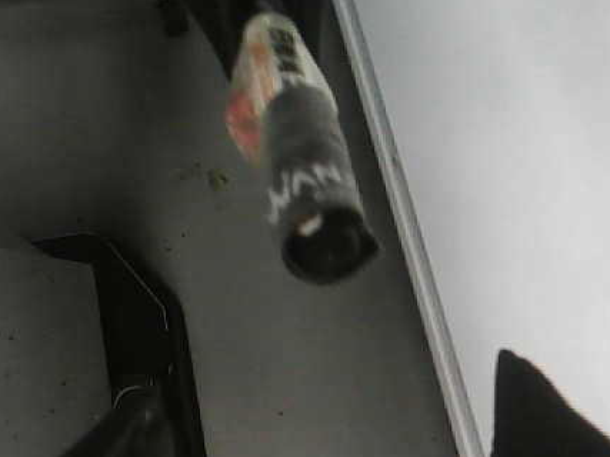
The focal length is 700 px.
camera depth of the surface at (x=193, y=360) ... 1059 mm
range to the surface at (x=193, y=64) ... 1201 mm
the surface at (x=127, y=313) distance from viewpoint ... 936 mm
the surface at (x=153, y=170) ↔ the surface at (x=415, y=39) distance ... 761 mm
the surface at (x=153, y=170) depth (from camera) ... 1138 mm
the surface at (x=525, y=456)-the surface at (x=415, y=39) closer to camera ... the surface at (x=525, y=456)
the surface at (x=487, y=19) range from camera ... 400 mm
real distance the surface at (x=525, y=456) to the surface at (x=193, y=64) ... 1166 mm
